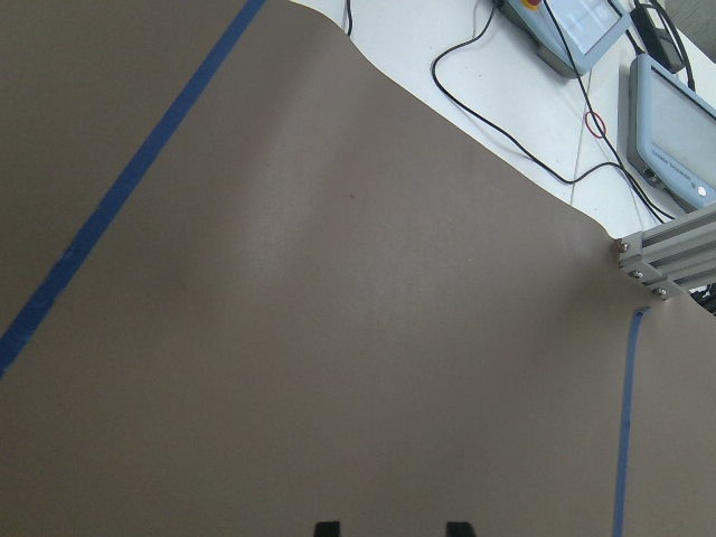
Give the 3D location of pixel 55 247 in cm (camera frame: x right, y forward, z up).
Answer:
(-15.0, 25.7, 1.2)

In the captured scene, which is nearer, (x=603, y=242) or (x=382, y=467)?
(x=382, y=467)

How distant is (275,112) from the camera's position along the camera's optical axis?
0.345 meters

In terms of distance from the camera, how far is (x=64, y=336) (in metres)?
0.247

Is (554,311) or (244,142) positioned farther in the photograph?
(554,311)

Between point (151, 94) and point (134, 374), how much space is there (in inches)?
6.44

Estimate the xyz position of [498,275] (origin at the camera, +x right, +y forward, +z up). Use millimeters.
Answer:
(106, 396, -3)

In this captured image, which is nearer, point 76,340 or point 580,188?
point 76,340

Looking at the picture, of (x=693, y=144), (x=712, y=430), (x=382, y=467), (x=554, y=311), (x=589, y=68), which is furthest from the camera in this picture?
(x=693, y=144)

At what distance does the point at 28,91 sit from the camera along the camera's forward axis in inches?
10.79

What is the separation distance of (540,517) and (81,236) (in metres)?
0.329

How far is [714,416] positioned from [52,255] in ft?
1.769

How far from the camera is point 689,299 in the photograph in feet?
1.670

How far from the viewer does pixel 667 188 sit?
0.732 m

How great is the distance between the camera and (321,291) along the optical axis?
12.61 inches

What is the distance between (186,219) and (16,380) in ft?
0.374

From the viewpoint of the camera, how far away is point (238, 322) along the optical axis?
0.949 ft

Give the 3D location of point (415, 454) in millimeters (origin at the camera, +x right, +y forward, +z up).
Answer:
(35, 316, -111)

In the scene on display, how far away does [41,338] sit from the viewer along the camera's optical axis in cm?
24.2

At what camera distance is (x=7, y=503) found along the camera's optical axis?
21.7 centimetres

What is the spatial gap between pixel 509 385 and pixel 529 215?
0.148 m

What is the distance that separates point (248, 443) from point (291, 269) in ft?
0.336

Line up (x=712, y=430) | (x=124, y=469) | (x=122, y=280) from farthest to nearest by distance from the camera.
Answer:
(x=712, y=430) > (x=122, y=280) > (x=124, y=469)
